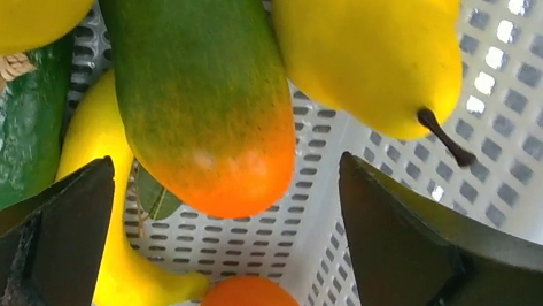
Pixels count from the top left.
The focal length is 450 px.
Does the basket at pixel (534,63) appear on the left or right relative to the tool tip? Reply in plain English. Answer: The lateral correction needed for the basket at pixel (534,63) is to the right.
How far forward of the tool tip is the basket at pixel (534,63), along the tool axis? Reply in plain English. Answer: To be level with the basket at pixel (534,63), the gripper must still advance 2.9 cm.
